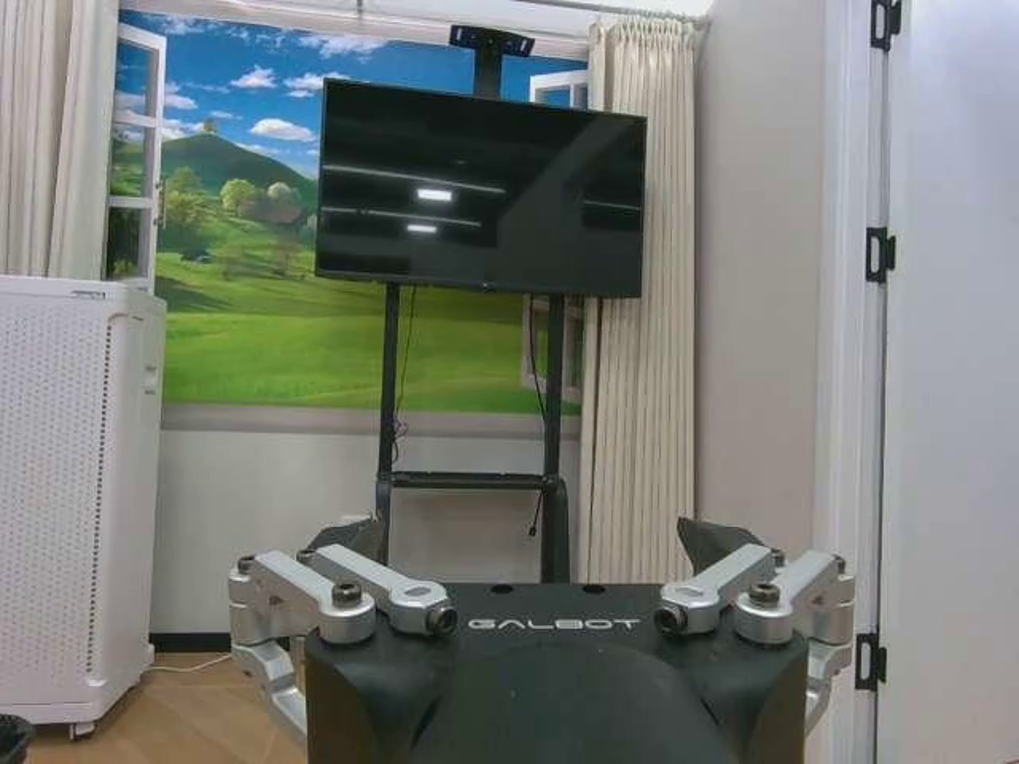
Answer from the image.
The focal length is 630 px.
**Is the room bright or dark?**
Bright

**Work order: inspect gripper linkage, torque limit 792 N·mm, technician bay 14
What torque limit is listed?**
792 N·mm

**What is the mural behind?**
The mural is behind the screen and its stand.

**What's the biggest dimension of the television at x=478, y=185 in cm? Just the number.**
94

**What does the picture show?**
A room with a switched-off screen on a black stand, a landscape mural, pale curtains, a white cabinet-like unit and part of a robot gripper in the foreground.

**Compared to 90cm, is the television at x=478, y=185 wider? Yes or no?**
No.

